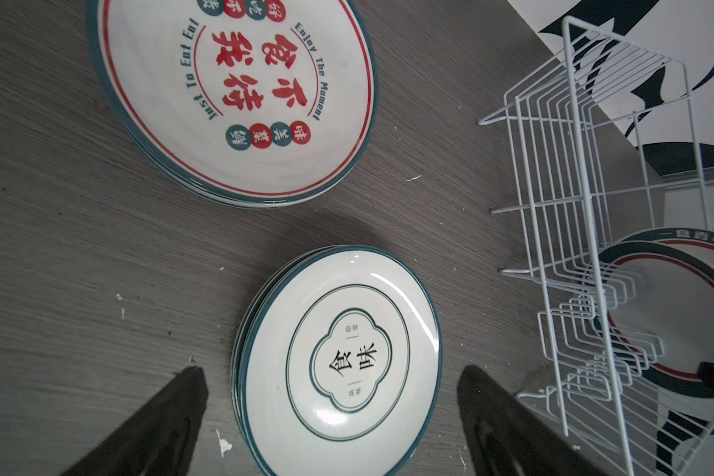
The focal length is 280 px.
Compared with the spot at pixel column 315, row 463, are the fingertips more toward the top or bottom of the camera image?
top
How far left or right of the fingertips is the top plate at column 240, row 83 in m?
left 0.064
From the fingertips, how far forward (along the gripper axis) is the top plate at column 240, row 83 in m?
0.166
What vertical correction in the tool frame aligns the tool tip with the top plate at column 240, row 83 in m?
up 0.085
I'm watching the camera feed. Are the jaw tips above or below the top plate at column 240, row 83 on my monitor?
below
